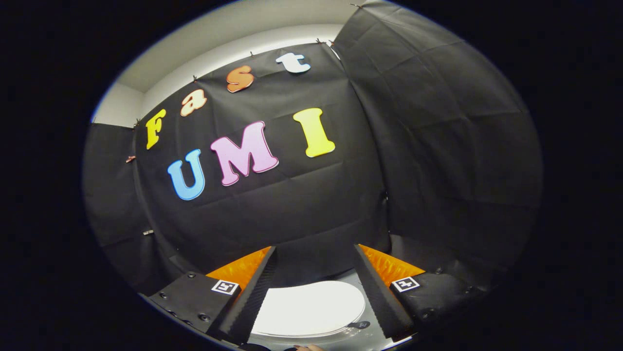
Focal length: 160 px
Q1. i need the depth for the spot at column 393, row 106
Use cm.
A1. roughly 66.3 cm

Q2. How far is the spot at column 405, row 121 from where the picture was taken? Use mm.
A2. roughly 642 mm

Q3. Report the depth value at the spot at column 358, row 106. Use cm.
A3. roughly 87.6 cm

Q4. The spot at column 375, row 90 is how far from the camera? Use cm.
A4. roughly 69.8 cm

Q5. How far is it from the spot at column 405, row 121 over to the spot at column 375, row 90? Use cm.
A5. roughly 26.9 cm

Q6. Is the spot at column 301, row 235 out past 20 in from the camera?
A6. yes

